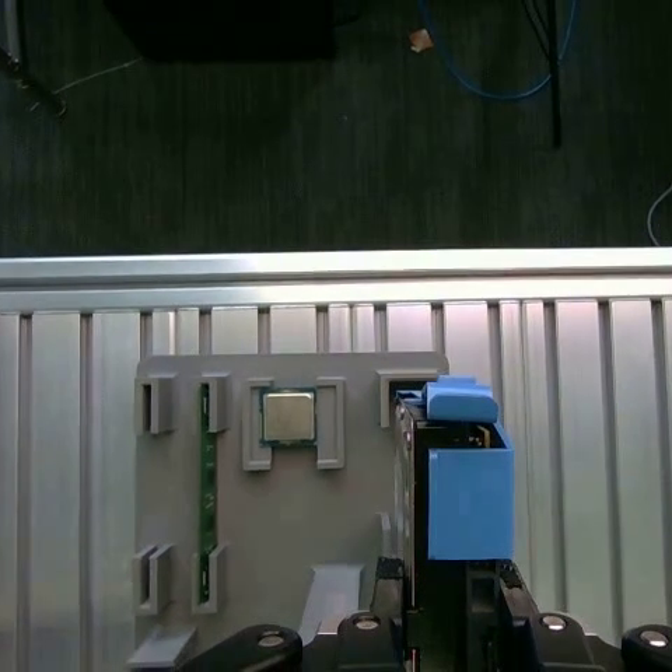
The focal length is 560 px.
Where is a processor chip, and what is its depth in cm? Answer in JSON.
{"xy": [289, 416], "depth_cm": 35.3}
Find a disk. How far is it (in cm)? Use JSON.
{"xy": [459, 482], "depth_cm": 12.6}
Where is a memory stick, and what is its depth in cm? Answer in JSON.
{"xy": [206, 476], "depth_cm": 34.3}
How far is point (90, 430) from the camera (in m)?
0.362
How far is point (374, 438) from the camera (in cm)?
36.9
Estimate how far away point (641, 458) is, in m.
0.389
